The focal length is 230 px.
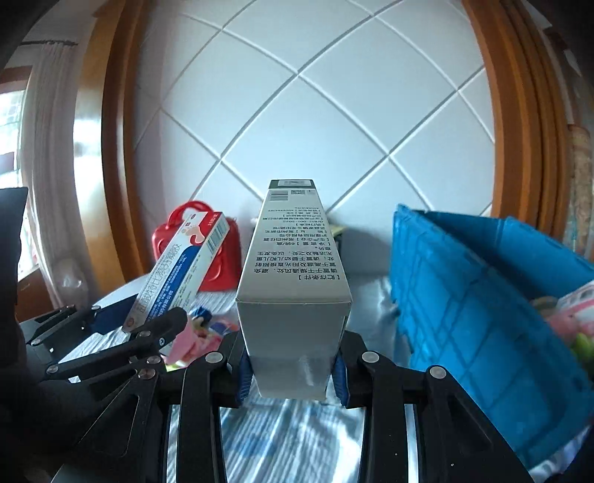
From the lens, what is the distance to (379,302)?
2.121 ft

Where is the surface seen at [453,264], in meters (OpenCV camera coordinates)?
(0.203, 0.015, 0.236)

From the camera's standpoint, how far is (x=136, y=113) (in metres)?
0.73

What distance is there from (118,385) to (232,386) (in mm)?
53

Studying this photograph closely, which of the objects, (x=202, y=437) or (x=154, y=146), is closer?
(x=202, y=437)

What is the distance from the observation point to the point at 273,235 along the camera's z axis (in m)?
0.10

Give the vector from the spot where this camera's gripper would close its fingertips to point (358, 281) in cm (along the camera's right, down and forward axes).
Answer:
(23.2, 6.5, 64.7)

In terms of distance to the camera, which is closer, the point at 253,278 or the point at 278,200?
the point at 253,278

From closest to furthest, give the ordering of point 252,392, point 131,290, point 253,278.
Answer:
point 253,278 < point 252,392 < point 131,290

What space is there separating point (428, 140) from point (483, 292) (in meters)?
0.68

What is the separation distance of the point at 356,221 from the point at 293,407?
0.62m

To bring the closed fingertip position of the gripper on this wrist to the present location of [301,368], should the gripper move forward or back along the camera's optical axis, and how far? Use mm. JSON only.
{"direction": "back", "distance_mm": 42}

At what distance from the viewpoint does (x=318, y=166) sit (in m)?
0.73

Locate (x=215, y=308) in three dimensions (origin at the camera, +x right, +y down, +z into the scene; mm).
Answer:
(-235, 168, 657)

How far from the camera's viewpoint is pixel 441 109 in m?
0.56

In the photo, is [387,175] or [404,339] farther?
[387,175]

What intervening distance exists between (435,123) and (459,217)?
0.37 metres

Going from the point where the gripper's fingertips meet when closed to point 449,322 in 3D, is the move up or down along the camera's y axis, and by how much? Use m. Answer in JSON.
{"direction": "down", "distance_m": 0.050}

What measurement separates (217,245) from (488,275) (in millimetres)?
276

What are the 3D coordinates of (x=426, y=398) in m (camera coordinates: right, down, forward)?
(0.044, 0.048, 0.055)

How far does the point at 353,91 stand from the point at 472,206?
60.3cm

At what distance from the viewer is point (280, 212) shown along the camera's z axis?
0.12 meters

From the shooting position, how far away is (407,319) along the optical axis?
383 mm

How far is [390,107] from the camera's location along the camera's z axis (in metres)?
0.61

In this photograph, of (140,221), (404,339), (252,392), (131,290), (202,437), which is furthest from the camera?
(140,221)

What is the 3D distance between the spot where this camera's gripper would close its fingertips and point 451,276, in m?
0.23

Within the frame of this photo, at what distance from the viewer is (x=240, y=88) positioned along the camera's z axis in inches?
26.07
